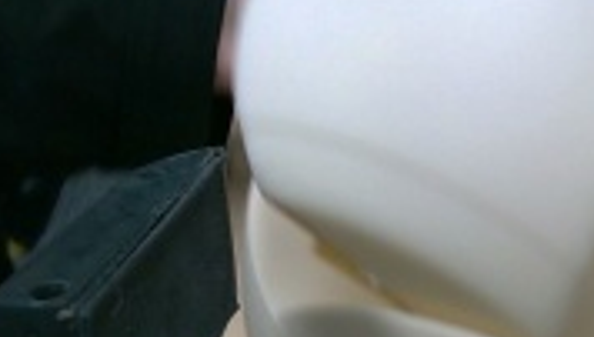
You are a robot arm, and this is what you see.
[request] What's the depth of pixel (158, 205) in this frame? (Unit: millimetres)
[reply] Around 88 millimetres.
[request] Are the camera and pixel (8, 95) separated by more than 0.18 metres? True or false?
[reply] True
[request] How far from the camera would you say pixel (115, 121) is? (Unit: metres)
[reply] It's about 0.356 metres away.
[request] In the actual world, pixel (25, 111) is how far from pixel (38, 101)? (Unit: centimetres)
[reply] Roughly 0.8 centimetres in a straight line.
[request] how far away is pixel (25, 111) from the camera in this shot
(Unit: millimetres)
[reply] Pixel (25, 111) sits about 359 millimetres away.
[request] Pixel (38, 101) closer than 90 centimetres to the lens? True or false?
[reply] True
